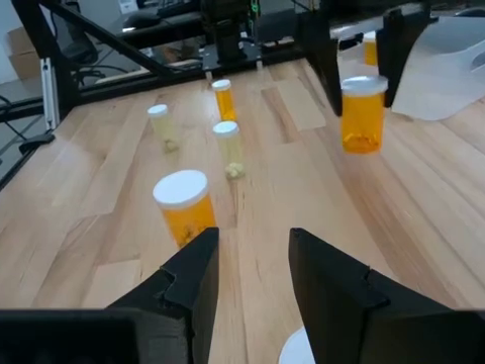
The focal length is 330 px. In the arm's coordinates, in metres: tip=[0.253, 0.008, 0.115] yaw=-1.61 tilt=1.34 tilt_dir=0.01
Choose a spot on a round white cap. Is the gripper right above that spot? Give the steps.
Round white cap: pixel (363, 85)
Where the gripper would land: below the image
Gap right in the image ≈ 0.106 m
Gap up in the image ≈ 0.214 m
Image right, in the arm's axes = (cos(yaw), sin(yaw)) = (cos(-1.61), sin(-1.61)) = (-0.039, -0.999)
Image up, in the arm's axes = (-sin(yaw), cos(yaw)) = (0.999, -0.039)
Move = gap right × image right + gap up × image up = 0.106 × (-0.039, -0.999) + 0.214 × (0.999, -0.039) = (0.210, -0.114) m
Target = tip + move = (0.253, 0.008) + (0.210, -0.114) = (0.463, -0.106) m
Distance to move = √(0.210² + (-0.114)²) = 0.239 m
Lined up (within 0.02 m)? 0.239 ≥ 0.02, so no
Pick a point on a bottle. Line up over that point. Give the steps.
Bottle: pixel (225, 129)
Where the gripper would land: below the image
Gap right in the image ≈ -0.027 m
Gap up in the image ≈ 0.233 m
Image right, in the arm's axes = (cos(yaw), sin(yaw)) = (cos(-1.61), sin(-1.61)) = (-0.039, -0.999)
Image up, in the arm's axes = (-sin(yaw), cos(yaw)) = (0.999, -0.039)
Move = gap right × image right + gap up × image up = -0.027 × (-0.039, -0.999) + 0.233 × (0.999, -0.039) = (0.234, 0.018) m
Target = tip + move = (0.253, 0.008) + (0.234, 0.018) = (0.487, 0.026) m
Distance to move = √(0.234² + 0.018²) = 0.235 m
Lined up before the move (within 0.02 m)? 0.235 ≥ 0.02, so no
